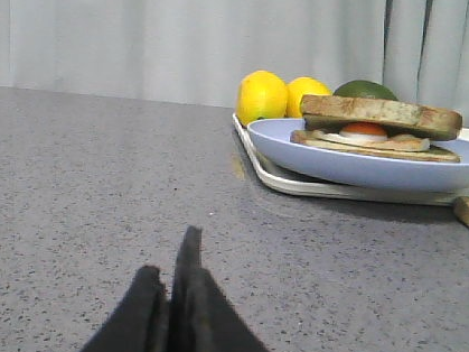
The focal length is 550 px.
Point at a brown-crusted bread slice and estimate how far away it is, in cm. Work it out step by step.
Location: (328, 113)
Opposite edges: (303, 111), (461, 123)
Size in the image = sqrt((461 - 303)^2 + (123 - 111)^2) = 158 px
True size: about 13.6 cm
Depth = focal length * true size / size in the image = 550 * 13.6 / 158 = 47.3 cm
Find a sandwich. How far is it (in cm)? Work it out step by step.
Location: (387, 128)
Opposite edges: (304, 119), (457, 136)
Size in the image = sqrt((457 - 304)^2 + (136 - 119)^2) = 154 px
True size: about 13.5 cm
Depth = focal length * true size / size in the image = 550 * 13.5 / 154 = 48.2 cm
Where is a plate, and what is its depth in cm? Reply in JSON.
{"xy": [346, 167], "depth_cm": 42.6}
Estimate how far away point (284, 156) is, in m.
0.457
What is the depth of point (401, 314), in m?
0.310
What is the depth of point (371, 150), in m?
0.481
